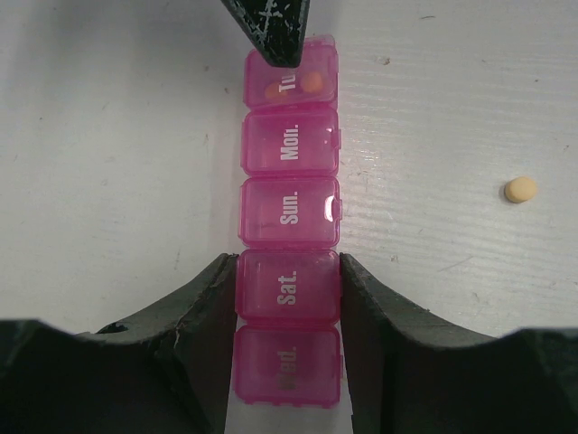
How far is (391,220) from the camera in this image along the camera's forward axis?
6.06 inches

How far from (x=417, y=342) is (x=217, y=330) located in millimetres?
61

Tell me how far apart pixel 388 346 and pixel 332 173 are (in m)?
0.079

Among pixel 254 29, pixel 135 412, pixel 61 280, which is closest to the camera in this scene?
pixel 135 412

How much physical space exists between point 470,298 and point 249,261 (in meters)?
0.092

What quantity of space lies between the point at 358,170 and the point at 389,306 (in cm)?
8.2

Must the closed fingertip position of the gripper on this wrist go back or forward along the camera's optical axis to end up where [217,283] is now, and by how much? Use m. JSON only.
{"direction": "back", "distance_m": 0.041}

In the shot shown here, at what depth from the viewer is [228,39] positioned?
0.587 feet

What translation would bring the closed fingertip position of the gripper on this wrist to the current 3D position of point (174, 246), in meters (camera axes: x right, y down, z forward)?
(-0.053, -0.006, 0.015)

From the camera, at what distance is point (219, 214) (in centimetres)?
16.4

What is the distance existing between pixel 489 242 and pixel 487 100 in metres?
0.064

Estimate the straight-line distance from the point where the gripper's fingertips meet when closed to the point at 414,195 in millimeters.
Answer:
62

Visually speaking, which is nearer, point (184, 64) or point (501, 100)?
point (501, 100)

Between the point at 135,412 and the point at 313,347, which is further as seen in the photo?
the point at 313,347

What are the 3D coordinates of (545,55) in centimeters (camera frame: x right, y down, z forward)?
(11.5, -7.4, 15.7)

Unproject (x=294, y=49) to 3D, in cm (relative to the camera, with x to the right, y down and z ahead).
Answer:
(0.2, -6.2, 12.7)

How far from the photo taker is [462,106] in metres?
0.158

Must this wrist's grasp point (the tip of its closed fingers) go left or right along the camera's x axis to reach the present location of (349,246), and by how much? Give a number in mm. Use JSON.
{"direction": "right", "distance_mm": 26}

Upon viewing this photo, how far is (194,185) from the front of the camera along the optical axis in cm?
16.8

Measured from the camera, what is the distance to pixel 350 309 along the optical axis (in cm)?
11.8

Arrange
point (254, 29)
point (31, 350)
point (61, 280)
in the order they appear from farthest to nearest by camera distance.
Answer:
point (61, 280) → point (254, 29) → point (31, 350)

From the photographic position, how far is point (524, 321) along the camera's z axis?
0.462 feet

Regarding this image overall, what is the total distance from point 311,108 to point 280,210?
4.3 cm

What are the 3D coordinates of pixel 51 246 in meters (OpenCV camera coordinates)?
(-0.117, 0.013, 0.173)

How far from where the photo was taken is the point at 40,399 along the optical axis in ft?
0.122

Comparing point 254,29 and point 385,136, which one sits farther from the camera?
point 385,136

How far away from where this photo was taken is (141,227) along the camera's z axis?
0.552ft
